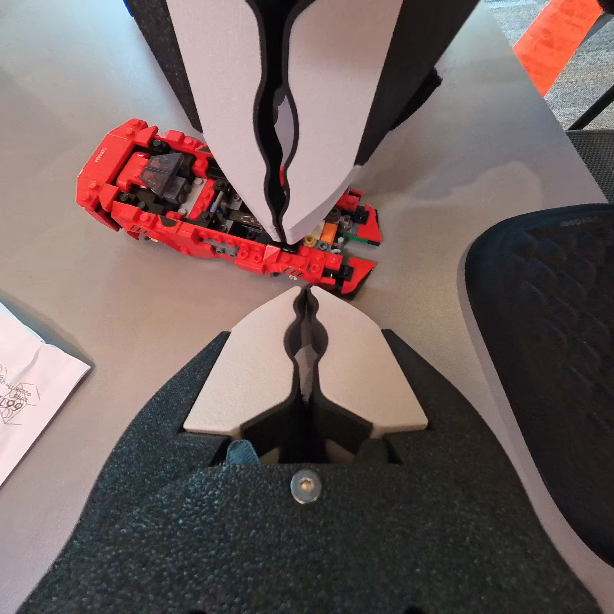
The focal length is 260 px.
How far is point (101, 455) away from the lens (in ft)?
0.423

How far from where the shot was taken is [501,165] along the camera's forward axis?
7.28 inches

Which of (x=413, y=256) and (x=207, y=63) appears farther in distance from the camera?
(x=413, y=256)

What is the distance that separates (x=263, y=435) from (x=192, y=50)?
0.366ft

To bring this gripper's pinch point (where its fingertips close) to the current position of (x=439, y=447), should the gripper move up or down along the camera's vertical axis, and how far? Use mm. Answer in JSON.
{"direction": "down", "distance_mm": 41}

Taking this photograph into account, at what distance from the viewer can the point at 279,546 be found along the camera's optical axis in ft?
0.139

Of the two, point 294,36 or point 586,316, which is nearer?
point 294,36

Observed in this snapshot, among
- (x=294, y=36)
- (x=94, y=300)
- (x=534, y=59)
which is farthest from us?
(x=534, y=59)

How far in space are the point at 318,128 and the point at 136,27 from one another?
11.66 inches

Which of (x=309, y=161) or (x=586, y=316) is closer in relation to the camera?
(x=309, y=161)

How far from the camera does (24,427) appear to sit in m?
0.130

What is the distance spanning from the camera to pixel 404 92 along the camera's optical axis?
7.1cm

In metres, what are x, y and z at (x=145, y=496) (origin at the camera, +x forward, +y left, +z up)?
(0.052, 0.033, -0.038)

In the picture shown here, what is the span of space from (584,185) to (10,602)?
1.281 feet

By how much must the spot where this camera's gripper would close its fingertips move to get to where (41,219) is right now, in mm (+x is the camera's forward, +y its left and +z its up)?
(27, 177, 49)

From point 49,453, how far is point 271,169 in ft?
0.570

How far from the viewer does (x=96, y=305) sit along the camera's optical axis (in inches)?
6.05

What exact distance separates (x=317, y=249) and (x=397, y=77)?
0.284 feet

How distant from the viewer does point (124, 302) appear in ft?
0.506

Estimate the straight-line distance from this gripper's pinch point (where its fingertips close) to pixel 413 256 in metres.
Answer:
0.074

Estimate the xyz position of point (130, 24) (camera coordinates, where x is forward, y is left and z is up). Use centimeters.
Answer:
(23.6, 16.1, 25.9)

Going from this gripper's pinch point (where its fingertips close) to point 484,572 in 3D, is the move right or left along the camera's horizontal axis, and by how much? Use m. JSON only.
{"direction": "right", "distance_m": 0.027}

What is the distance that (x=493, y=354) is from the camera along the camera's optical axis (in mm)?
142

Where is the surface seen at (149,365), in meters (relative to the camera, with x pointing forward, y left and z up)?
(0.143, 0.087, -0.033)

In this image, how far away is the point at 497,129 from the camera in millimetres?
196

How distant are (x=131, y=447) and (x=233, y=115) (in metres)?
0.102

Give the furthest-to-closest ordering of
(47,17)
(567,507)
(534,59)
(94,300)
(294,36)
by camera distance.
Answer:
(534,59), (47,17), (94,300), (567,507), (294,36)
